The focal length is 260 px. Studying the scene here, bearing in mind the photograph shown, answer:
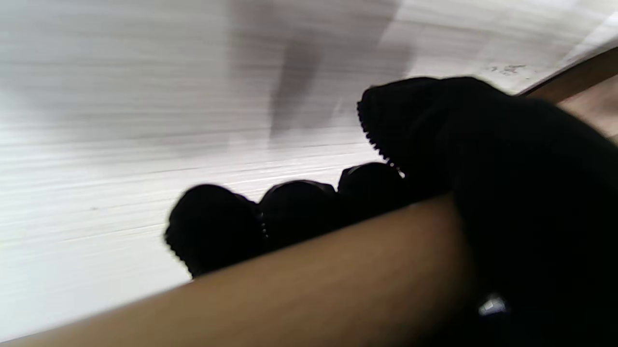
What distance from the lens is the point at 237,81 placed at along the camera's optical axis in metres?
0.092

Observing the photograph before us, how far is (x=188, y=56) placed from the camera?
7.7cm

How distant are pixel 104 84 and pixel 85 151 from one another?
3.5 cm

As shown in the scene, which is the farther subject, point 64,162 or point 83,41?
point 64,162

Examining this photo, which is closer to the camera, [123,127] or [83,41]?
[83,41]

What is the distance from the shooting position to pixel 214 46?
78 millimetres

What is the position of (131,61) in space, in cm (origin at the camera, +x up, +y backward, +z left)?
(3.1, -7.3, 5.1)

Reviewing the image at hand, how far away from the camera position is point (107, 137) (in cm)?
9.4

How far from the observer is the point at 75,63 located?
69mm

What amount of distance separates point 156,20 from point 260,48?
0.093 feet

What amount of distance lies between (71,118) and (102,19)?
0.039 m

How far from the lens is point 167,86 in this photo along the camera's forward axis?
0.084m

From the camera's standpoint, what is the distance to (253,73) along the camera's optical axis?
9.1 cm

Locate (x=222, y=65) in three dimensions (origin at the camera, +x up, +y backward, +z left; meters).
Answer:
(0.034, -0.084, 0.029)

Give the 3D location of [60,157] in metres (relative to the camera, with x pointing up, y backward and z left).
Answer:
(0.005, -0.094, 0.092)

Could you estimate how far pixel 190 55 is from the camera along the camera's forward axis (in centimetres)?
7.7

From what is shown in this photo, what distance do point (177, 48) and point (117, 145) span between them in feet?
0.162

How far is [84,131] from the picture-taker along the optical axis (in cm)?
8.8

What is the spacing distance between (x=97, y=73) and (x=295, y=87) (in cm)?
6.2

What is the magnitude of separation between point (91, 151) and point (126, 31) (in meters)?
0.054
